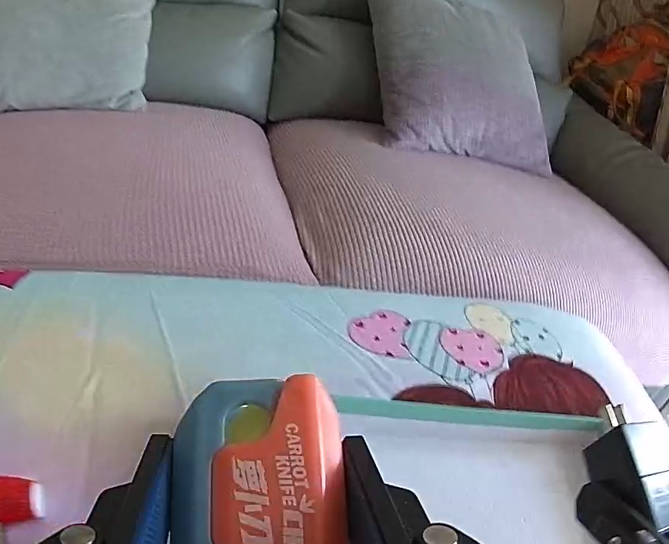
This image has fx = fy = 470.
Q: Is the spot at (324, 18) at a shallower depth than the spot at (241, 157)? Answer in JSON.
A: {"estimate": false}
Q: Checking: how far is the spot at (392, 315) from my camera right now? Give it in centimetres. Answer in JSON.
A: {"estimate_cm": 41.5}
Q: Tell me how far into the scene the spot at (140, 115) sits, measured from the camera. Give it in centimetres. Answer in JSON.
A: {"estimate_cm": 69.5}
